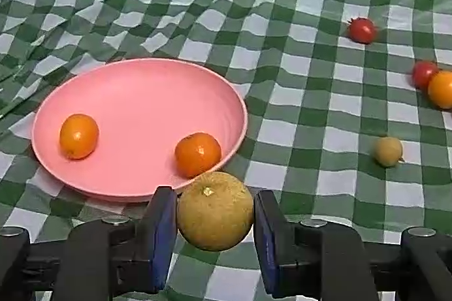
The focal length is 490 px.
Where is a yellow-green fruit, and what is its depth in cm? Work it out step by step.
Position in the image: (215, 204)
Edge pixels: (214, 172), (214, 251)
Size in the image = 251 - 172 = 79 px
True size ≈ 2.3 cm
Distance = focal length · true size / size in the image = 490 · 2.3 / 79 = 14.3 cm
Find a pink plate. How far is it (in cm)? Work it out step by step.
Position in the image: (143, 104)
Edge pixels: (40, 163), (236, 91)
Size in the image = √((236 - 40)² + (163 - 91)²) = 209 px
True size ≈ 19.7 cm
Distance = focal length · true size / size in the image = 490 · 19.7 / 209 = 46.2 cm
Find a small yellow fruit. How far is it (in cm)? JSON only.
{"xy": [386, 148], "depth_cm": 40.8}
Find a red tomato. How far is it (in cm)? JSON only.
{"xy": [422, 71], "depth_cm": 50.4}
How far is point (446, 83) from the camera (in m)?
0.47
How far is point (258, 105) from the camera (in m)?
0.49
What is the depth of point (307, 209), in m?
0.37
